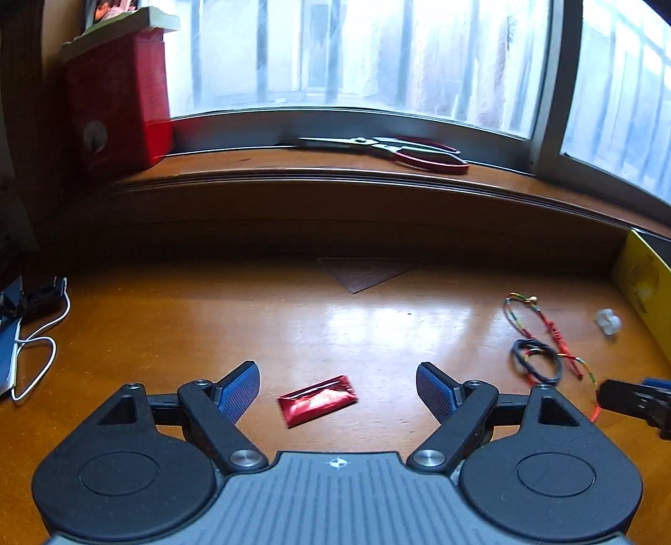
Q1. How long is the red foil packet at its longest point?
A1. I'd put the red foil packet at 2.2 in.

